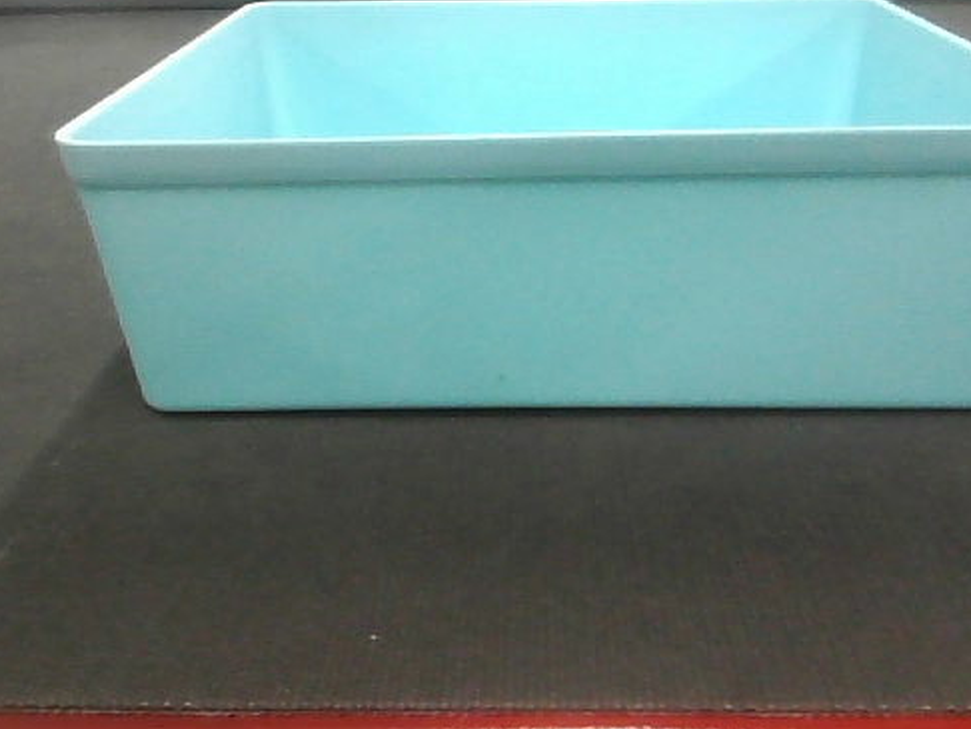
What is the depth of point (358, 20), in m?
0.51
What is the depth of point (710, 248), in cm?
30.5
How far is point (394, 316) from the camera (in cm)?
32.0
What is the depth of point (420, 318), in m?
0.32
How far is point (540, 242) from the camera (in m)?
0.31
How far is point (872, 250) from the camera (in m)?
0.30
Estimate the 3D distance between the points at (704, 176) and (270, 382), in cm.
15.7
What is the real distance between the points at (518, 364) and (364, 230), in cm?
6.8
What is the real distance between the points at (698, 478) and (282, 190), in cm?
15.5
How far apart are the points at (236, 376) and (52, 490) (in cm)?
6.5
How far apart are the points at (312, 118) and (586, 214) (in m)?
0.27
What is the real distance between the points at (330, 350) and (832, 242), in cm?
16.4
